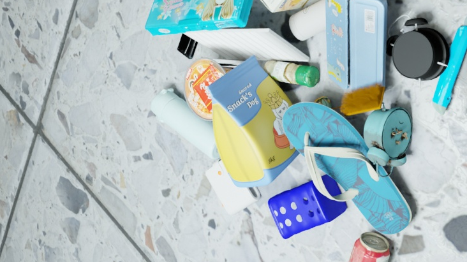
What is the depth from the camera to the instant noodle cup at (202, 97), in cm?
117.5
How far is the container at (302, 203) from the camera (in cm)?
112.0
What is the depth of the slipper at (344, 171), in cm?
102.8
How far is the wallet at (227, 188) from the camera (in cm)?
126.8
